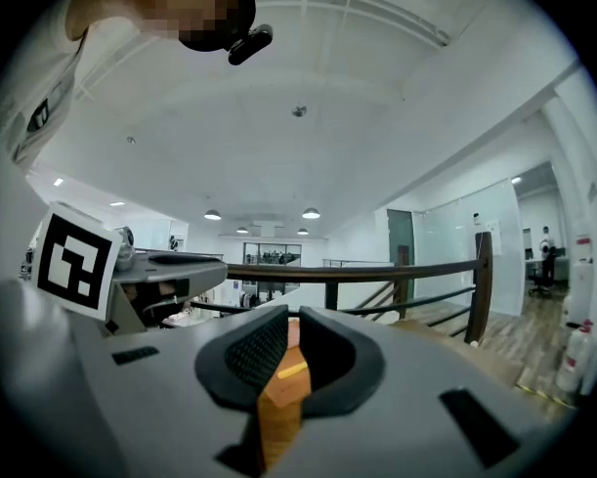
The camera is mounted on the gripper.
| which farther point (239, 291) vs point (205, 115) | point (239, 291) |
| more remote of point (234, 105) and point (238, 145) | point (238, 145) |
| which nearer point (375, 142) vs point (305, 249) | point (375, 142) |
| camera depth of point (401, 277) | 0.68 m |
